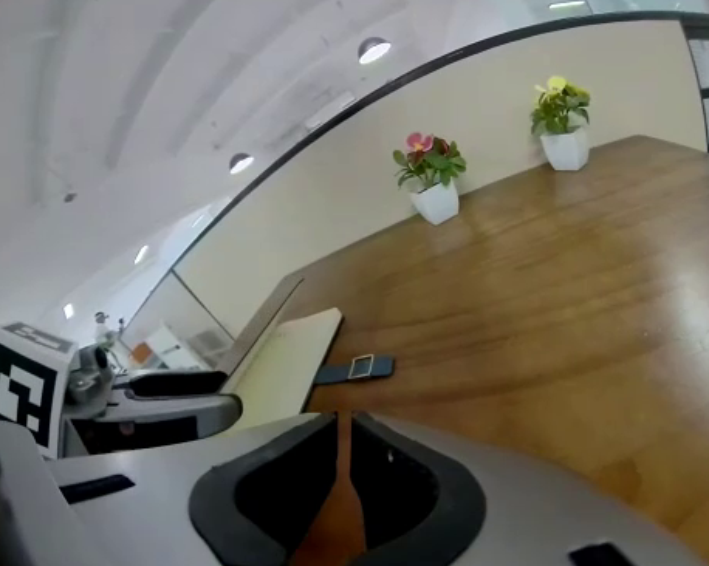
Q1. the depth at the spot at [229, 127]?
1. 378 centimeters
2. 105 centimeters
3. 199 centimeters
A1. 1

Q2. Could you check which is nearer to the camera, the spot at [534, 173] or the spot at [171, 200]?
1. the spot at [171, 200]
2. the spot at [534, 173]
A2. 2

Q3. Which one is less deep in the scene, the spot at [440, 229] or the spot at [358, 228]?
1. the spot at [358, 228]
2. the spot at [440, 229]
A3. 2

